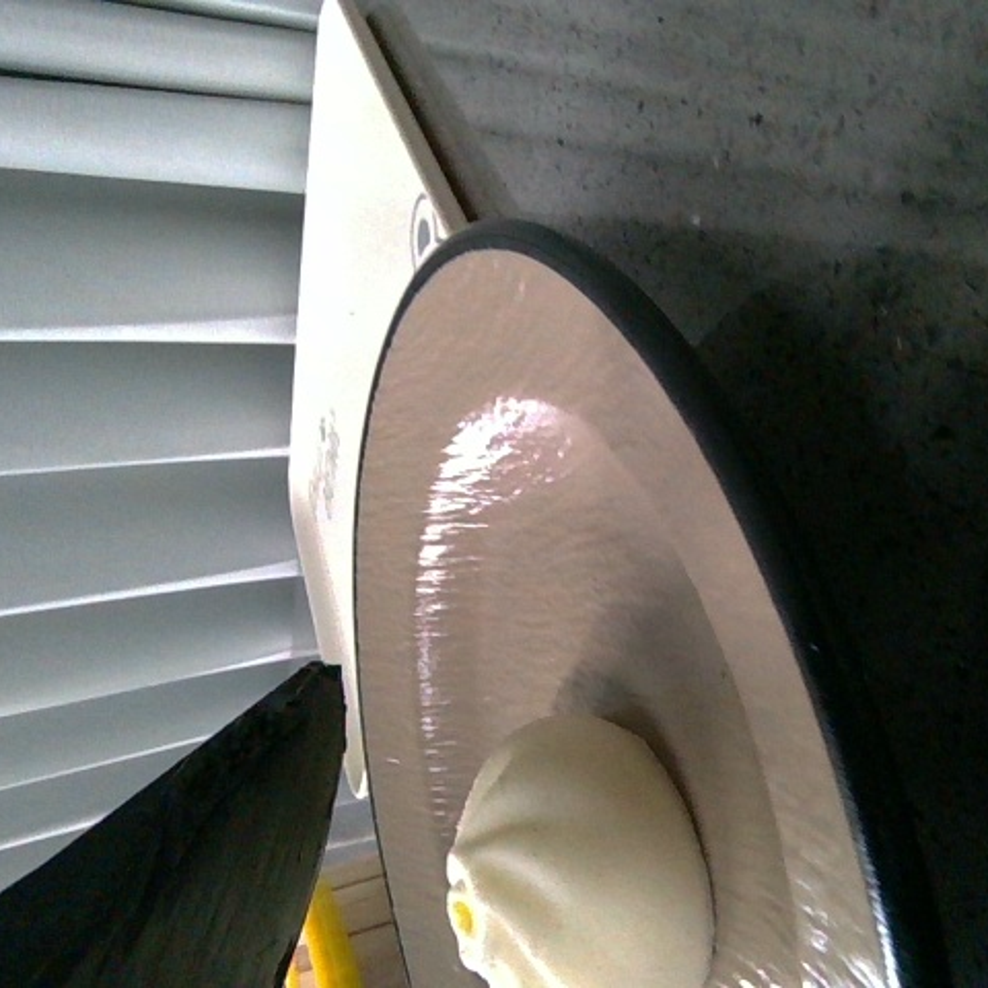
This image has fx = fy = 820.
Along where the gripper points, the separation between its tips and the plate near (573,546) is 7.5cm.
Relative to my fingers, the plate near (573,546) is on my left.
